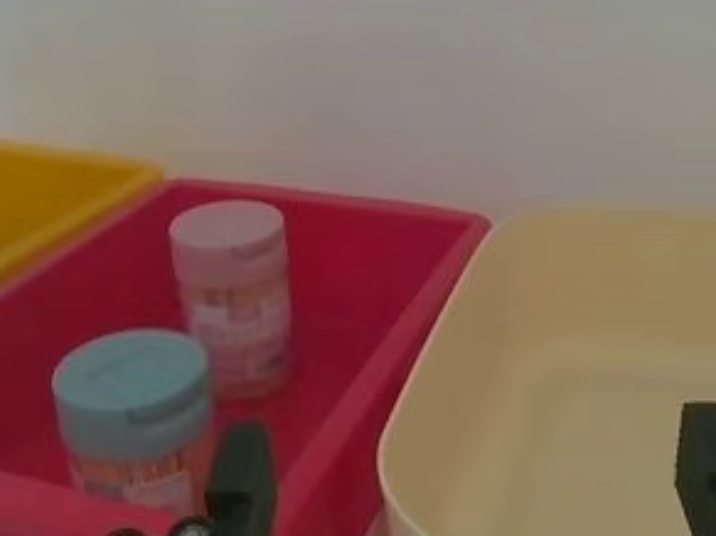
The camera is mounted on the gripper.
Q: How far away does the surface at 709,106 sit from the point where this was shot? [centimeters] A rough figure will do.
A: 45cm
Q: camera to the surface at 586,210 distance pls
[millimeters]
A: 446mm
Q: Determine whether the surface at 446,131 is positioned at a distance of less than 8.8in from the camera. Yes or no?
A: no
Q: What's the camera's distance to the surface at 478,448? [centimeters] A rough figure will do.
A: 40cm
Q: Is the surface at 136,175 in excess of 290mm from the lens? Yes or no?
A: yes
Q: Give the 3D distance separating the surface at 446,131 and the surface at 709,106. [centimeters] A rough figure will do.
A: 13cm
